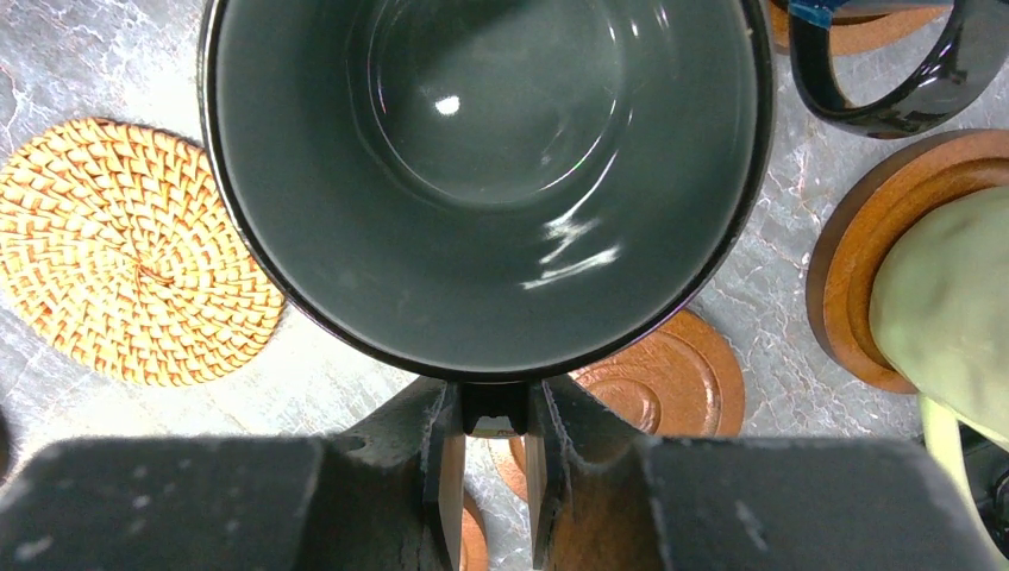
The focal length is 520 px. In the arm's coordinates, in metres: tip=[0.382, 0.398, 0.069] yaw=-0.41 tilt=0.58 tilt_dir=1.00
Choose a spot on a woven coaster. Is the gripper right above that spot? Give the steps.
Woven coaster: at (138, 284)
Where the gripper would land: (496, 345)
Gap right in the picture ≈ -0.125 m
Gap up in the picture ≈ 0.006 m
Picture right, in the arm's axes = (cos(yaw), sin(yaw)) = (cos(-0.41), sin(-0.41)) = (0.917, -0.399)
Picture up, in the arm's axes = (-sin(yaw), cos(yaw)) = (0.399, 0.917)
Move = gap right × picture right + gap up × picture up = -0.125 × (0.917, -0.399) + 0.006 × (0.399, 0.917) = (-0.112, 0.055) m
Goal = tip + move = (0.382, 0.398) + (-0.112, 0.055) = (0.270, 0.453) m
Length of the move = √((-0.112)² + 0.055²) = 0.125 m
Lined up (within 0.02 m)? 0.125 ≥ 0.02, so no
